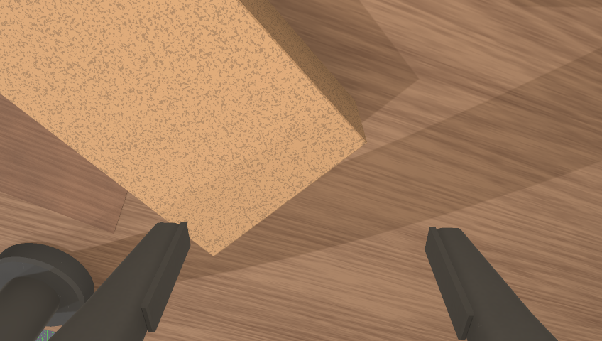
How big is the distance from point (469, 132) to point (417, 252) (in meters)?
0.12

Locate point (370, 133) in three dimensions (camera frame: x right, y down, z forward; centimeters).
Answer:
(5.1, -2.7, 28.2)

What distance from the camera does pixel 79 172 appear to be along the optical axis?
305mm

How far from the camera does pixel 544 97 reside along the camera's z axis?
265 mm

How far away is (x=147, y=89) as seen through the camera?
19.8 centimetres

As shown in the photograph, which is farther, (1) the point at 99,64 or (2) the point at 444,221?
(2) the point at 444,221

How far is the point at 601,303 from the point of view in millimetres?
363

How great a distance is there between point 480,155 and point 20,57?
11.64 inches

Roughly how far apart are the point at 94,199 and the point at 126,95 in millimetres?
155

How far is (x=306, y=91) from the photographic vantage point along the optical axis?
19.6 centimetres

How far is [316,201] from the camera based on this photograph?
313 millimetres

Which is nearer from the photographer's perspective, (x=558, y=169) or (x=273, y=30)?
(x=273, y=30)

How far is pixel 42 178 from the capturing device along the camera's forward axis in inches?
12.15

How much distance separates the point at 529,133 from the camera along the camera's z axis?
0.914 feet

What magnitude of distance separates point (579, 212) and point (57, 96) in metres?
0.38

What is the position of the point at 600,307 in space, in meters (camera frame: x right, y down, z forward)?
(0.286, 0.131, 0.365)

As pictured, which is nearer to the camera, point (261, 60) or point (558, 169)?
point (261, 60)
